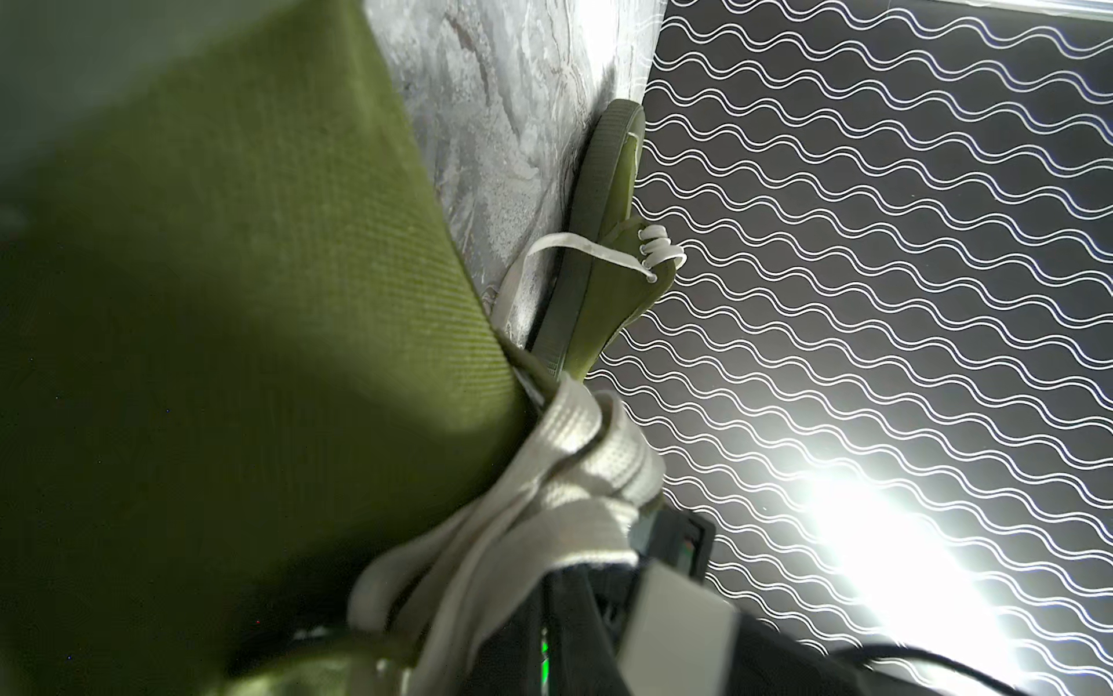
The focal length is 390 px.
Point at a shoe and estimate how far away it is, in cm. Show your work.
Pixel: (616, 274)
Edges: (569, 223), (670, 284)
Size in the image = √((670 - 569)² + (284 - 223)²) = 118 px
Actual size ≈ 9.2 cm
Depth = focal length · actual size / size in the image = 390 · 9.2 / 118 = 30.4 cm
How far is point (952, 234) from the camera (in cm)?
53.7
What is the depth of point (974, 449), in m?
0.570
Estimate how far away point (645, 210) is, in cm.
64.0
